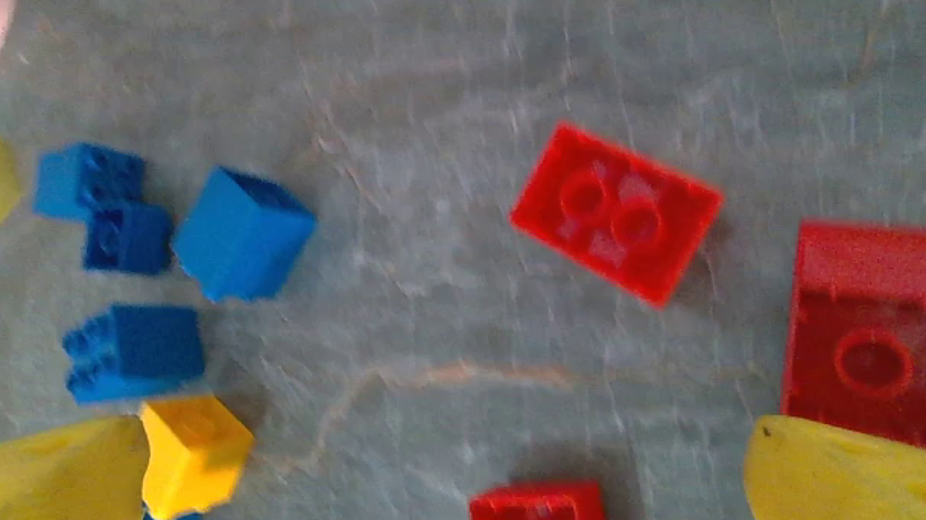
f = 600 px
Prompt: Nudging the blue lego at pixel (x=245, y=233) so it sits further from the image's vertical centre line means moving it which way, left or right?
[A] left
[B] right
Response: A

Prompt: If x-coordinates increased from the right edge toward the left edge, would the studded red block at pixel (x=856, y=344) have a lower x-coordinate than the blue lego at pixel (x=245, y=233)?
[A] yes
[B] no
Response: A

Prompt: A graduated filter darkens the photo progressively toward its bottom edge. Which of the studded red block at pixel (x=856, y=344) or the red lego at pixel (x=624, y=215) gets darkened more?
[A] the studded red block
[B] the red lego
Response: A

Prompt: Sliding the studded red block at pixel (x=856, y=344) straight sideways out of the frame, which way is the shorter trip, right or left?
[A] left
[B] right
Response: B

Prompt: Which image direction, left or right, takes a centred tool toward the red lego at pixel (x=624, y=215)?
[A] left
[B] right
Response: B

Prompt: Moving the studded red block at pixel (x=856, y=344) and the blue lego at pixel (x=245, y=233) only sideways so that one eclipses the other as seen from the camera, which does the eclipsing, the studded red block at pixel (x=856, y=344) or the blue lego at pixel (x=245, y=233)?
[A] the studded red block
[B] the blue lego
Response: A

